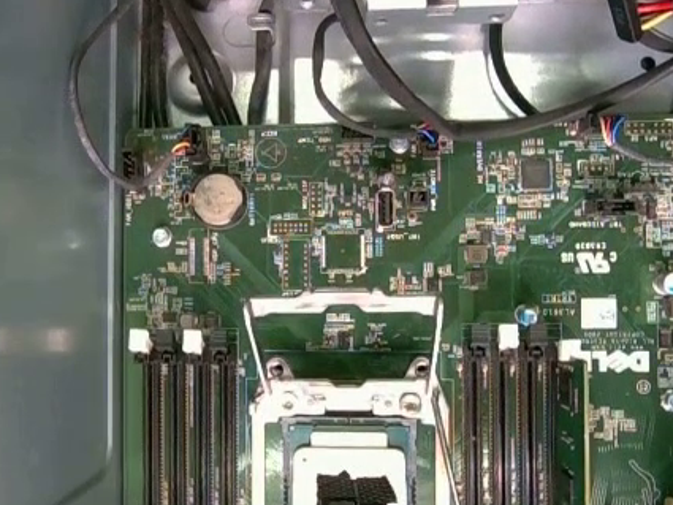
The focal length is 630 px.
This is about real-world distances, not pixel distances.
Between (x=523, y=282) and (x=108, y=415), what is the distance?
168 mm

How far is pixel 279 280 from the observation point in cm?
24.6

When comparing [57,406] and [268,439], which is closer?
[57,406]

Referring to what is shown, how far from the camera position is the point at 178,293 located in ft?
0.814

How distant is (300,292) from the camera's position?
0.244 m

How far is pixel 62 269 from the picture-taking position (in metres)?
0.207

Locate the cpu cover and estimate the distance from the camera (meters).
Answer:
(342,303), 0.244 meters

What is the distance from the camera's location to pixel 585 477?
8.04 inches

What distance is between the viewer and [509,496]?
23.5 cm

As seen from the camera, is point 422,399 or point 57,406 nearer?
point 57,406

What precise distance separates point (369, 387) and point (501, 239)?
7.5 cm

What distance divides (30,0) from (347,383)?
0.547ft

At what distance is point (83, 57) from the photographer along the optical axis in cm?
21.6

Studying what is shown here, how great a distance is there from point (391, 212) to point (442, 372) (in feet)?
0.211

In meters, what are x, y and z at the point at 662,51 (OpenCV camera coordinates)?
(0.118, -0.073, 0.229)

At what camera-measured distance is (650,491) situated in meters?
0.235

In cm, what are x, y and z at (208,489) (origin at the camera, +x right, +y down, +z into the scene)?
(-5.0, 9.3, 24.2)

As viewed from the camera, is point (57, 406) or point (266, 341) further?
point (266, 341)
